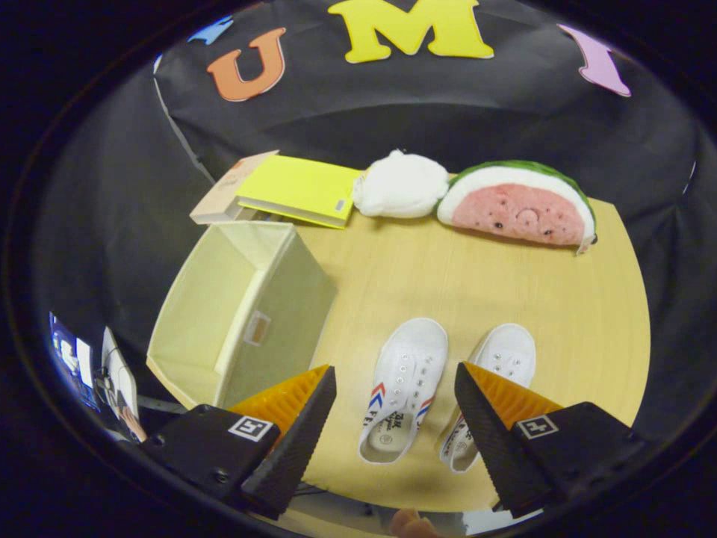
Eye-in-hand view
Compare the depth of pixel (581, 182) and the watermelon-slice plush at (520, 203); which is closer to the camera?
The watermelon-slice plush at (520, 203).
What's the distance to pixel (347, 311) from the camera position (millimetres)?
357mm.
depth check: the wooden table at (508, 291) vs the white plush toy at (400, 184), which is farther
The white plush toy.
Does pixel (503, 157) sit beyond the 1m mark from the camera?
No.
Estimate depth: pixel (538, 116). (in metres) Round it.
0.28m.
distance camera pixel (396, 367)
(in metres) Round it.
0.26m.
